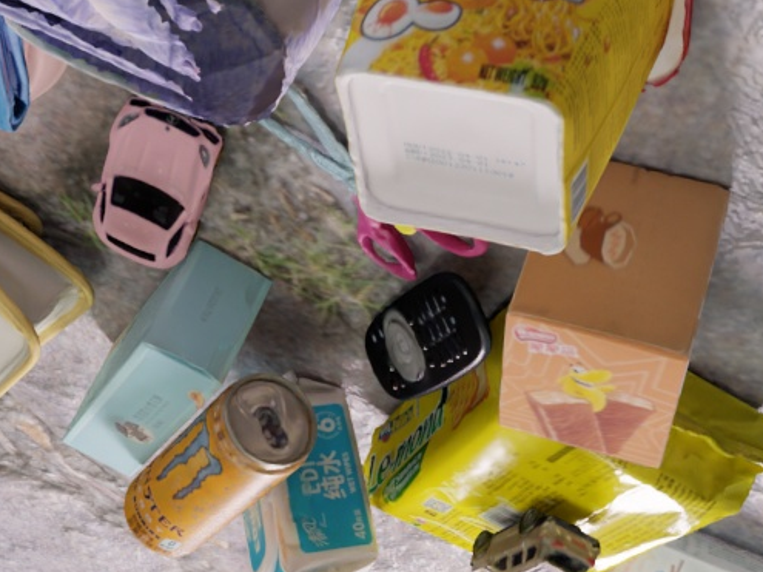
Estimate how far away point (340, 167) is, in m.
0.675
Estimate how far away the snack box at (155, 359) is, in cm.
82.0
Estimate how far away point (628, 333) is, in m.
0.589
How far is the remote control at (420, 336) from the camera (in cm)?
73.3
